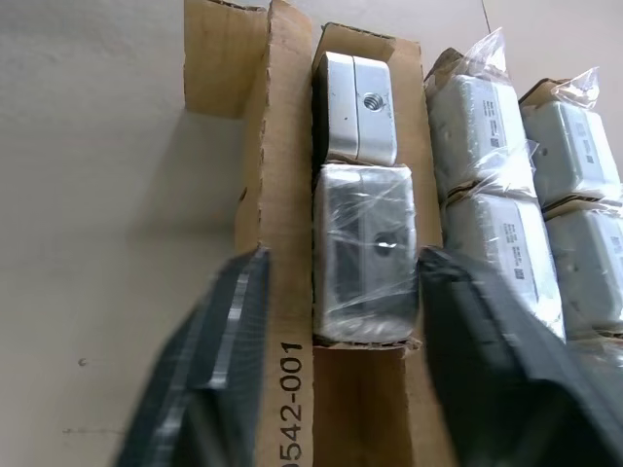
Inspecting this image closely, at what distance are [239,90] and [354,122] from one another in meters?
0.051

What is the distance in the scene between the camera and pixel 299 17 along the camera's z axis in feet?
0.436

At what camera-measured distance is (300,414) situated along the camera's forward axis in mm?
92

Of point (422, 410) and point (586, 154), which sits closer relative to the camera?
point (422, 410)

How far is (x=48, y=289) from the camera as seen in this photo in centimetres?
11.8

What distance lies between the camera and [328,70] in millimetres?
118

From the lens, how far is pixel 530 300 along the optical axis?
10.6 centimetres

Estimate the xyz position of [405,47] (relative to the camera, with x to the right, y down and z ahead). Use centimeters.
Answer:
(3.7, -7.2, 14.8)

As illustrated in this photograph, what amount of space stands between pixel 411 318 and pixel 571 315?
0.067m

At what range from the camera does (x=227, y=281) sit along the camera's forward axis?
0.281 feet

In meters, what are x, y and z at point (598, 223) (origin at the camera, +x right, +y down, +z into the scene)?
(0.098, -0.003, 0.129)

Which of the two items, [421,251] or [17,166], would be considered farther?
[17,166]

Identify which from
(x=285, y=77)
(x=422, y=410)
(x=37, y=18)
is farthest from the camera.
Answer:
(x=37, y=18)

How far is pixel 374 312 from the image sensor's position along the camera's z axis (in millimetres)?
94

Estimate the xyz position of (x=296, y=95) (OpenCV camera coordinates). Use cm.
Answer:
(-0.4, -4.4, 12.2)

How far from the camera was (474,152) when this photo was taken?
0.404 ft

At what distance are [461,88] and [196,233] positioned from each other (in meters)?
0.105

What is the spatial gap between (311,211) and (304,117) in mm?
32

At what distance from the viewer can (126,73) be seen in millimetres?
149

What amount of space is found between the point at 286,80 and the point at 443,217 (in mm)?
67

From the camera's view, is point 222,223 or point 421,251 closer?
point 421,251

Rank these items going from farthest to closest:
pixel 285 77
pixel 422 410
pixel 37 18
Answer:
pixel 37 18, pixel 285 77, pixel 422 410

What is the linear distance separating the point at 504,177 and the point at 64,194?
0.474 ft
